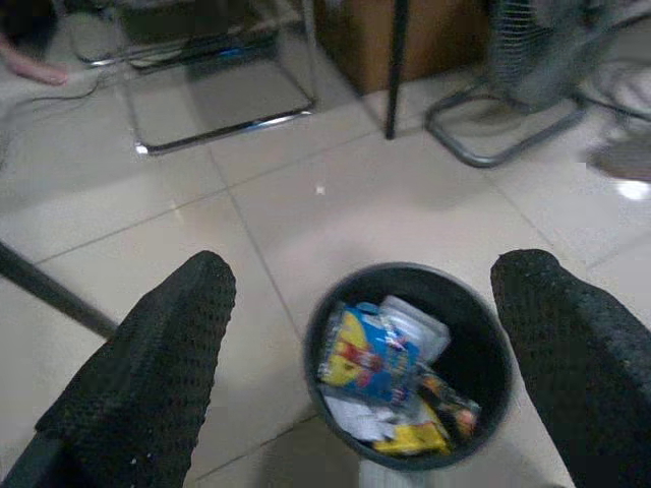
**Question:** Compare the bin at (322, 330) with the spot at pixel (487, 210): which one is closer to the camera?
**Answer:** The bin at (322, 330)

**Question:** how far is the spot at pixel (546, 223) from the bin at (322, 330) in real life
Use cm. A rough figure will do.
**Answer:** 61 centimetres

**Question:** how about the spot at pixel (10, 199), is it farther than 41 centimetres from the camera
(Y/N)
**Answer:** Y

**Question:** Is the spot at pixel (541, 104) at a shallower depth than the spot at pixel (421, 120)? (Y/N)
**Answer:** Y

